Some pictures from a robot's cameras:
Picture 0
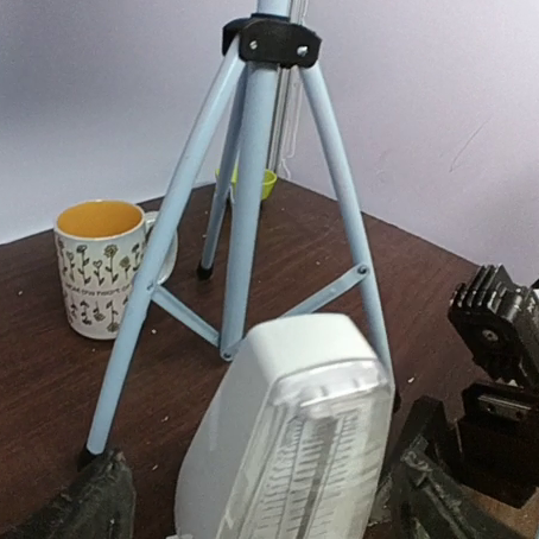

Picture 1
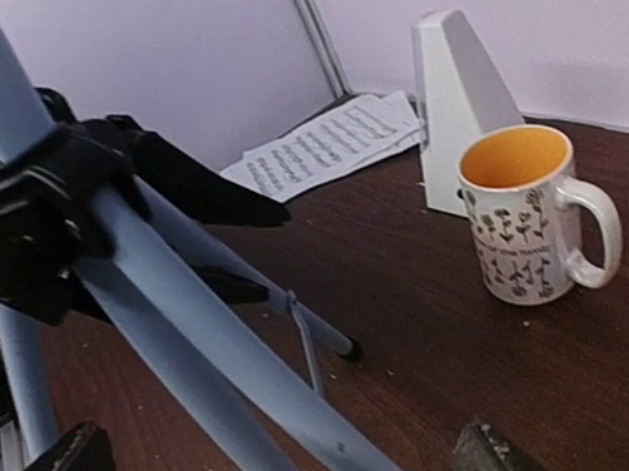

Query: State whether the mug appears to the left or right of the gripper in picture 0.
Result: left
